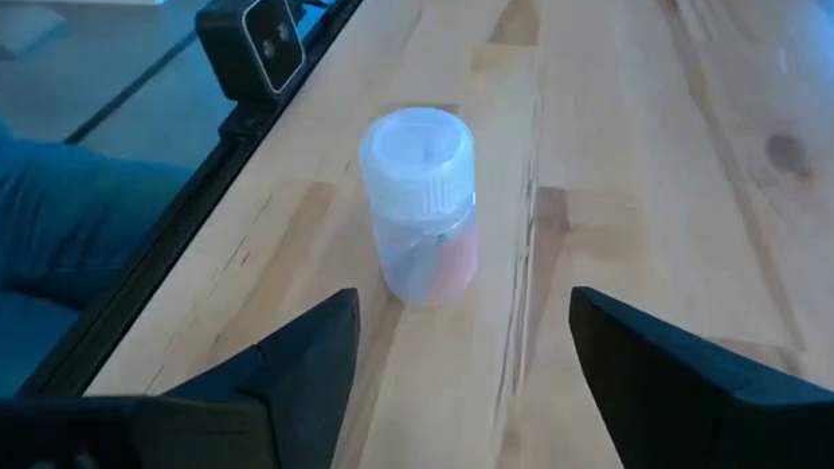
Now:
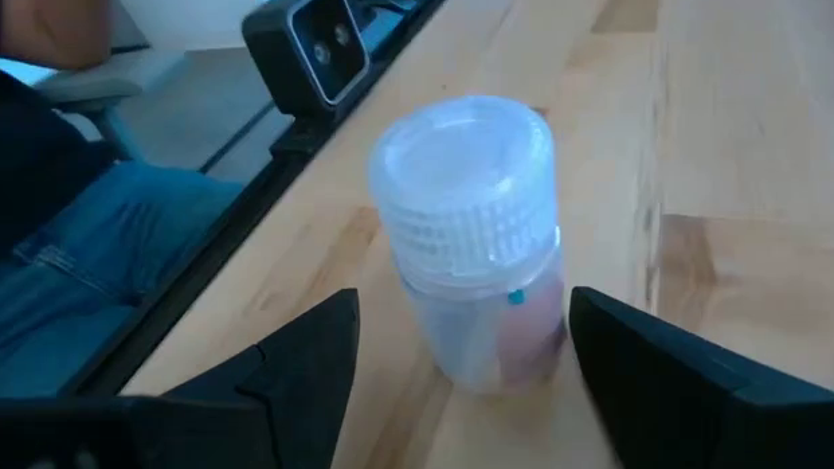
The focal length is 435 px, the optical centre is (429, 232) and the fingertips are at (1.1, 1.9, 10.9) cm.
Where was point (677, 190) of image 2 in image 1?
[548, 168]
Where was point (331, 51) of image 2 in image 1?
[274, 46]
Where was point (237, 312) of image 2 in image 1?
[218, 270]
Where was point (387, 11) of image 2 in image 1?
[313, 6]
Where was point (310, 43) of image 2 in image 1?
[259, 39]
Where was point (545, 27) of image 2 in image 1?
[452, 34]
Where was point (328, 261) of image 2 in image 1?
[291, 227]
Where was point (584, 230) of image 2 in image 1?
[488, 195]
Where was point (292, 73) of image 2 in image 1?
[243, 65]
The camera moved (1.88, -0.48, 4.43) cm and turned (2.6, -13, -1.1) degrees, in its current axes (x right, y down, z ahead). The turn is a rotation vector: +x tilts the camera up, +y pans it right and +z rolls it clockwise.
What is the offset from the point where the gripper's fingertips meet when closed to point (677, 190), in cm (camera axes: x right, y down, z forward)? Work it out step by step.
Same point in image 1: (548, 168)
Lens distortion: small, but the point shifts too little to triangulate reliably
Depth by eye ≈ 13.6 cm
Right of the camera = (x - centre x) × depth / focal length = (677 - 429) × 13.6 / 435 = 7.8 cm
Down from the camera = (y - centre y) × depth / focal length = (190 - 232) × 13.6 / 435 = -1.3 cm
From the fingertips = (right, down, depth) - fingertips = (7.8, -1.3, 13.6) - (1.1, 1.9, 10.9) = (6.7, -3.2, 2.7) cm
If I closed now, would that point be between the fingertips? no
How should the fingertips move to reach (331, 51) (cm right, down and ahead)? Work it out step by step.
Same point in image 1: (274, 46)
Lens distortion: small
Corrected for the turn = (274, 46) rotated by (-2.6, 13, 1.1) degrees = (383, 76)
Disparity in x = 383 - 331 = 52 px
Pixels from centre = 383 - 429 = -46 px
Depth = (focal length × move right - pixels from centre × move ahead) / disparity = (435 × 1.88 - (-46) × 4.43) / 52 = (817.8 - (-203.78)) / 52 = 1021.58 / 52 = 19.6 cm
Right of the camera = (x - centre x) × depth / focal length = (331 - 429) × 19.6 / 435 = -4.4 cm
Down from the camera = (y - centre y) × depth / focal length = (51 - 232) × 19.6 / 435 = -8.2 cm
From the fingertips = (right, down, depth) - fingertips = (-4.4, -8.2, 19.6) - (1.1, 1.9, 10.9) = (-5.5, -10.1, 8.7) cm
If I closed now, would that point be between the fingertips? no
